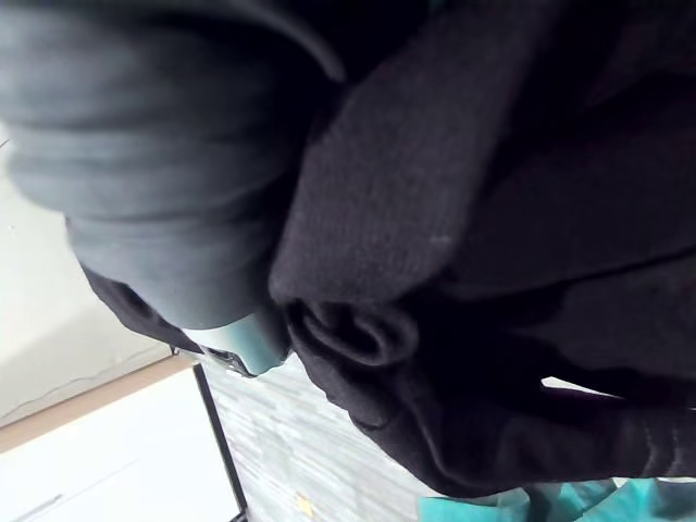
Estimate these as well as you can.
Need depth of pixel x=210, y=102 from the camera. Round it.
Depth: 2 in.
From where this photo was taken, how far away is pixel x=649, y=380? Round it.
About 4 in from the camera.
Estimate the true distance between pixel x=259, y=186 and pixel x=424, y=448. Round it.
They're about 3 in apart.
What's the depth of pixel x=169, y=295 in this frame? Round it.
Close to 3 in.
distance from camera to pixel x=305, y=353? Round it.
3 in or so.
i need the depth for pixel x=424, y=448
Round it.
About 3 in.
